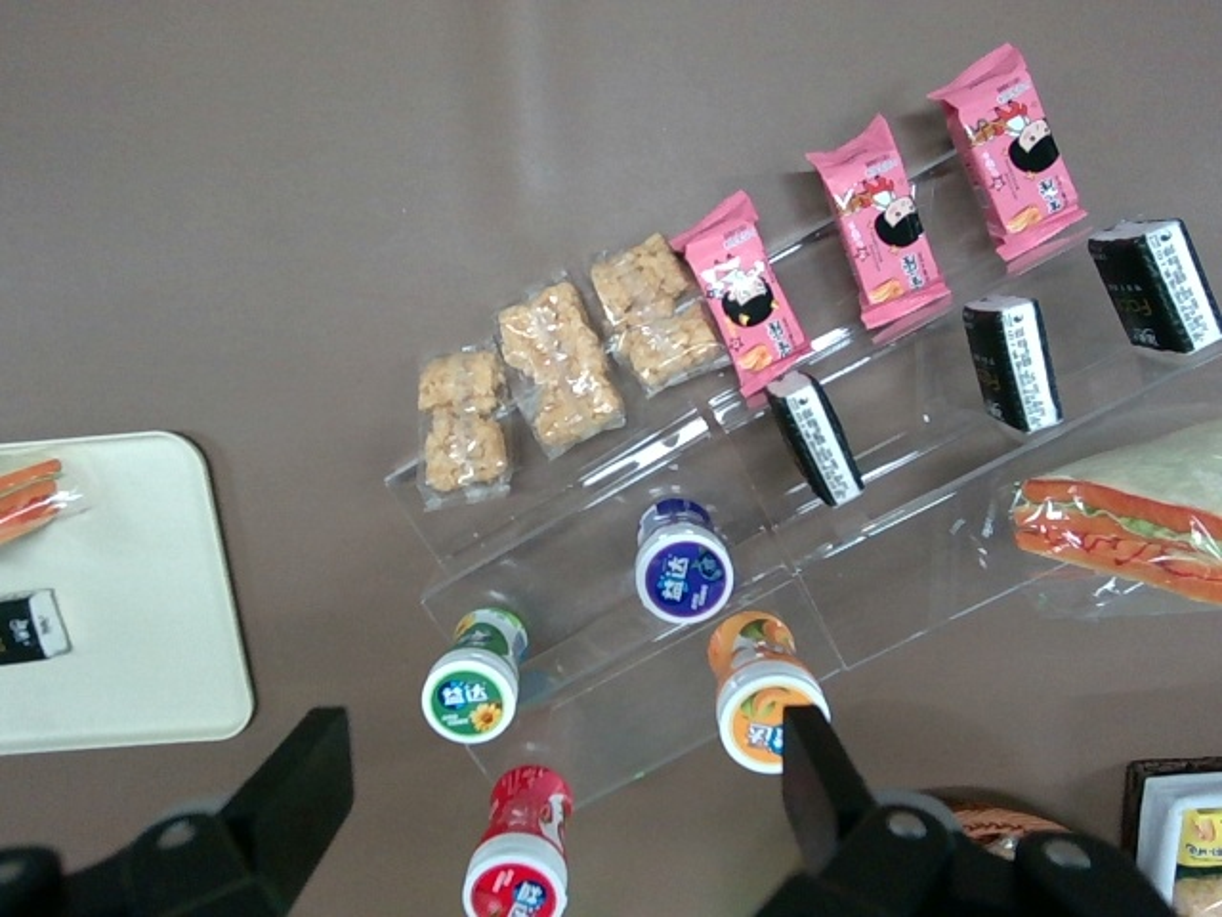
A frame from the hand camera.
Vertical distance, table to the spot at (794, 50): 0.0cm.
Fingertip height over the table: 42.1cm.
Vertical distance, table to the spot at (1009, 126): 6.5cm.
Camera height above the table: 56.2cm.
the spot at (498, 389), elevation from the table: 2.9cm.
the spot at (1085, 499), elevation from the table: 19.0cm.
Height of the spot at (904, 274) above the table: 6.6cm.
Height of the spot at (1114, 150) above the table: 0.0cm.
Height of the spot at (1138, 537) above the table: 21.2cm.
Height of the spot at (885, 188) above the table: 6.9cm.
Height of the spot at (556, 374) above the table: 4.3cm.
